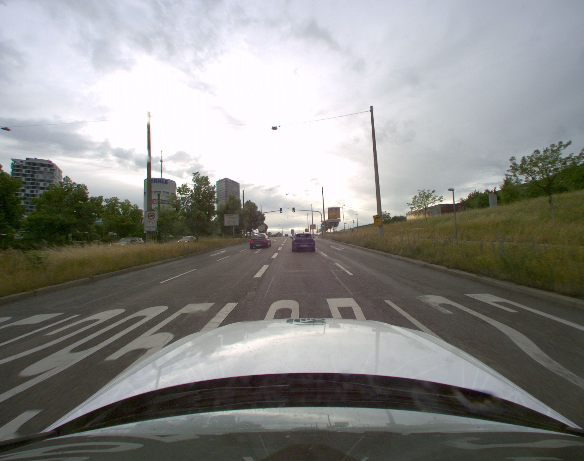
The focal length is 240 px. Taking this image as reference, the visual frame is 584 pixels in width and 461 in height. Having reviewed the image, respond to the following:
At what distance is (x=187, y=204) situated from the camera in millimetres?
26873

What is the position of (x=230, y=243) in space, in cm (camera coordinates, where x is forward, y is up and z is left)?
(3197, -165, 800)

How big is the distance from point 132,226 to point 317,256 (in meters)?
47.2

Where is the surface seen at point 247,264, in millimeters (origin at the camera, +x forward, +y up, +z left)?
(11803, -1635, 2125)

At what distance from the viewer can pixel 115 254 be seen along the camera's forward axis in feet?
42.7

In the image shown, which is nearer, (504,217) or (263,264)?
(263,264)

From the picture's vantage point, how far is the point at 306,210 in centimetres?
5391

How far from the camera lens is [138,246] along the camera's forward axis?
51.3ft

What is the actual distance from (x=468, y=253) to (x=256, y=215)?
179 feet

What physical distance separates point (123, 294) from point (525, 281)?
10480 mm

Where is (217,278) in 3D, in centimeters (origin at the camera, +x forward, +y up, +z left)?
(859, -165, 259)

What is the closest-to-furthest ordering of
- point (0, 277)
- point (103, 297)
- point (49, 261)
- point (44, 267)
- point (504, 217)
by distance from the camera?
1. point (103, 297)
2. point (0, 277)
3. point (44, 267)
4. point (49, 261)
5. point (504, 217)

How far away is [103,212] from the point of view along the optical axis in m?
37.9

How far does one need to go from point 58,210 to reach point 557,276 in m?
48.0

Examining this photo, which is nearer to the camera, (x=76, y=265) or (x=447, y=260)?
(x=447, y=260)

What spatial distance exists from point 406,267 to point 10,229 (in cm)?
4061

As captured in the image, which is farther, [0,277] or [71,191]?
[71,191]

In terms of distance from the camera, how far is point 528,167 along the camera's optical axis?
14985mm

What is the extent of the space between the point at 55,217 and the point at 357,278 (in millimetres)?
40639

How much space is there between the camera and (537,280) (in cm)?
534

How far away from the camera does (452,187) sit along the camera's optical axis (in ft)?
58.5

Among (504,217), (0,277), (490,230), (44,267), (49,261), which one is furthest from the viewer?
(504,217)

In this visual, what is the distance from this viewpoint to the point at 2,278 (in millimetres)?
8149
